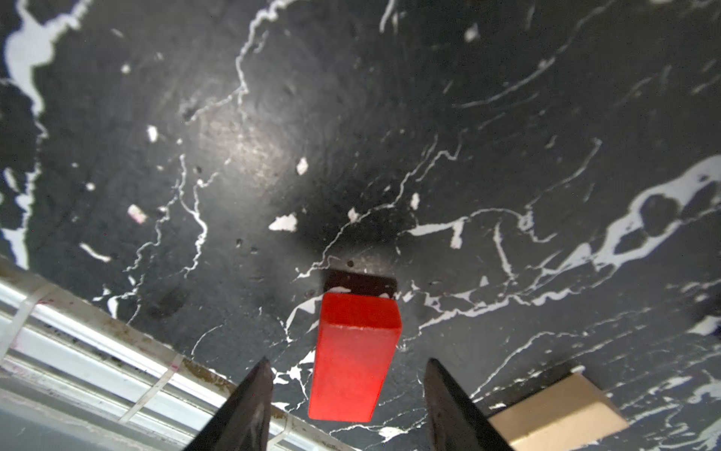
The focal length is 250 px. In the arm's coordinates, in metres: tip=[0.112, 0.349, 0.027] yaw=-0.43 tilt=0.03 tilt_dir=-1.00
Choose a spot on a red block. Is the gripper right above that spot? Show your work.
Red block: at (354, 354)
Spot straight below the gripper: (351, 365)
Error right in the picture ≈ 0.002 m
Error up in the picture ≈ 0.006 m
Picture right, in the arm's axes = (cos(yaw), sin(yaw)) = (cos(-0.43), sin(-0.43)) = (0.909, -0.417)
Picture up, in the arm's axes = (-sin(yaw), cos(yaw)) = (0.417, 0.909)
Move = error right · picture right + error up · picture up = 0.002 · (0.909, -0.417) + 0.006 · (0.417, 0.909) = (0.004, 0.005) m
Target = tip + move = (0.112, 0.349) + (0.004, 0.005) = (0.116, 0.354) m
Distance to move = √(0.004² + 0.005²) = 0.006 m
Lined up (within 0.02 m)? 0.006 < 0.02, so yes
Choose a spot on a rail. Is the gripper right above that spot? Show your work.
Rail: at (77, 343)
Spot straight below the gripper: (351, 365)
Error right in the picture ≈ -0.126 m
Error up in the picture ≈ -0.009 m (measured parallel to the ground, though from here the point appears above the landing spot)
Picture right, in the arm's axes = (cos(yaw), sin(yaw)) = (cos(-0.43), sin(-0.43)) = (0.909, -0.417)
Picture up, in the arm's axes = (-sin(yaw), cos(yaw)) = (0.417, 0.909)
Move = error right · picture right + error up · picture up = -0.126 · (0.909, -0.417) + (-0.009) · (0.417, 0.909) = (-0.118, 0.044) m
Target = tip + move = (0.112, 0.349) + (-0.118, 0.044) = (-0.006, 0.393) m
Distance to move = √((-0.118)² + 0.044²) = 0.126 m
Lined up (within 0.02 m)? 0.126 ≥ 0.02, so no
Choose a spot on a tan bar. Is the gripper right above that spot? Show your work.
Tan bar: at (558, 406)
Spot straight below the gripper: (351, 365)
Error right in the picture ≈ 0.101 m
Error up in the picture ≈ -0.038 m
Picture right, in the arm's axes = (cos(yaw), sin(yaw)) = (cos(-0.43), sin(-0.43)) = (0.909, -0.417)
Picture up, in the arm's axes = (-sin(yaw), cos(yaw)) = (0.417, 0.909)
Move = error right · picture right + error up · picture up = 0.101 · (0.909, -0.417) + (-0.038) · (0.417, 0.909) = (0.076, -0.077) m
Target = tip + move = (0.112, 0.349) + (0.076, -0.077) = (0.188, 0.272) m
Distance to move = √(0.076² + (-0.077)²) = 0.108 m
Lined up (within 0.02 m)? 0.108 ≥ 0.02, so no
